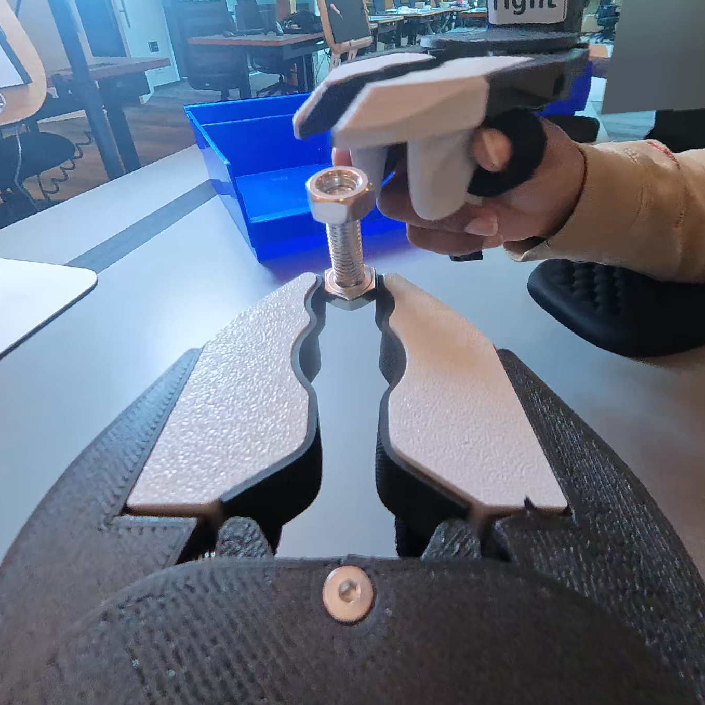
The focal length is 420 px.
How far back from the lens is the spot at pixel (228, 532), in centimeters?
Its depth is about 6.2 cm.
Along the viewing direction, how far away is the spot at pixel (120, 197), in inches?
Its depth is about 21.7 in.
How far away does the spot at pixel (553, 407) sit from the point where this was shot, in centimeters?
8.2 cm or so.
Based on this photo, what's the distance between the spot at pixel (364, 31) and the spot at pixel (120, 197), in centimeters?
91.5 cm
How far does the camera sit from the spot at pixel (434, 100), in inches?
It's about 5.0 in away.
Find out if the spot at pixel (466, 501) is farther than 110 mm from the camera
No.
